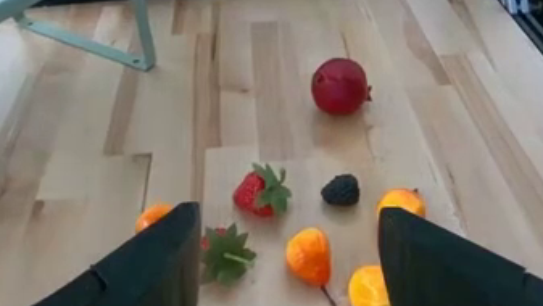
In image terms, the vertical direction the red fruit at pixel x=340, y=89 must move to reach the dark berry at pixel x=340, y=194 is down.
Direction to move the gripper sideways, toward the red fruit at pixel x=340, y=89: right.
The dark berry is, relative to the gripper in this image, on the right.
